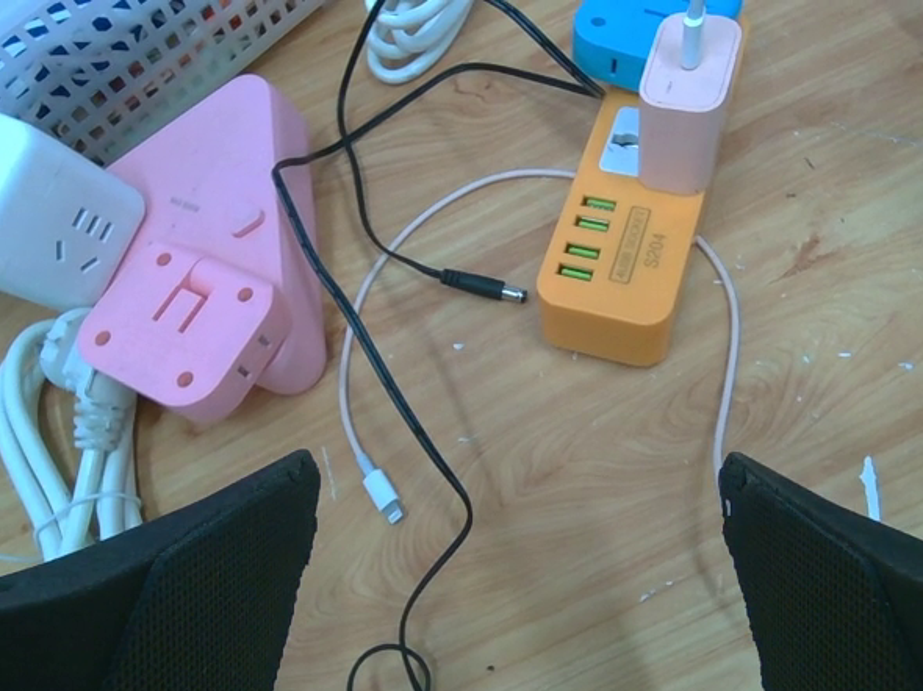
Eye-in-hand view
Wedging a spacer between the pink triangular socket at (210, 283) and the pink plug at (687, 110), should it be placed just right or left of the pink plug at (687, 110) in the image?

left

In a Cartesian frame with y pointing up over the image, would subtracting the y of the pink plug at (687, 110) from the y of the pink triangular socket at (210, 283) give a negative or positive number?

negative

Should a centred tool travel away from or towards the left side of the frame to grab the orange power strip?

away from

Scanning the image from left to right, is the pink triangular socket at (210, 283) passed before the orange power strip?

yes

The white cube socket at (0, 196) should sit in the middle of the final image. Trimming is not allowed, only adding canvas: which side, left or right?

left

